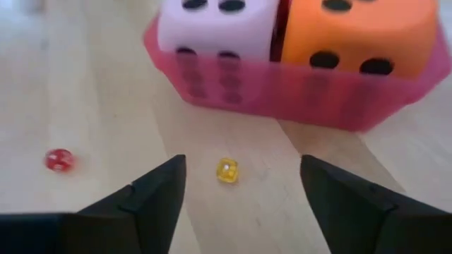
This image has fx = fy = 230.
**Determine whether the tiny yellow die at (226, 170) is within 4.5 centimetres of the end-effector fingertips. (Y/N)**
N

